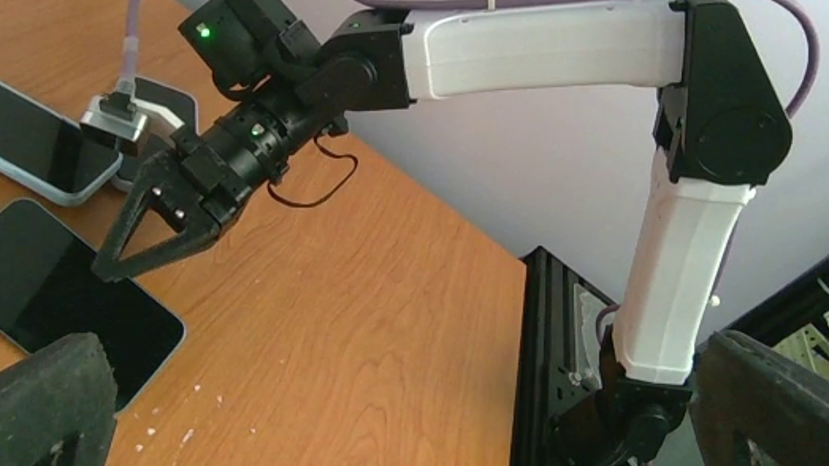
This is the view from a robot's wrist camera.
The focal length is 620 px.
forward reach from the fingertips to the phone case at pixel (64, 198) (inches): 12.9
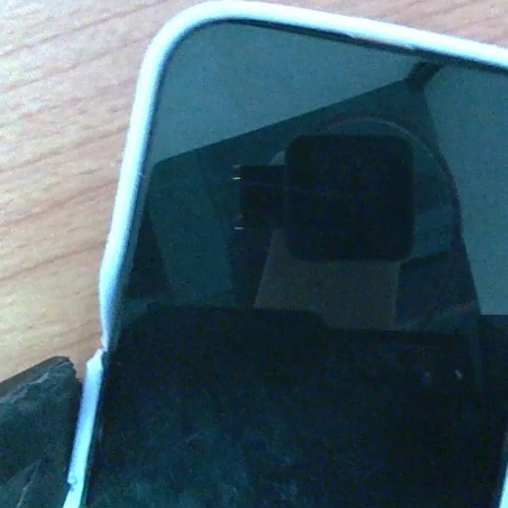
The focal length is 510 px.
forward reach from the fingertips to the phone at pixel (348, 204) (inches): 0.4
